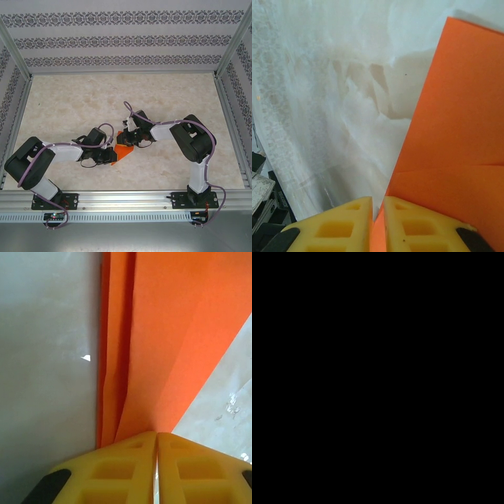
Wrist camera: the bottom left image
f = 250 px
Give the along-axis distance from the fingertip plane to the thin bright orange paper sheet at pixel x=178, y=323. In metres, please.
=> around 0.011 m
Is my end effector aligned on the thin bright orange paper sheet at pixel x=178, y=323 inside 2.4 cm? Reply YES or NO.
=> NO
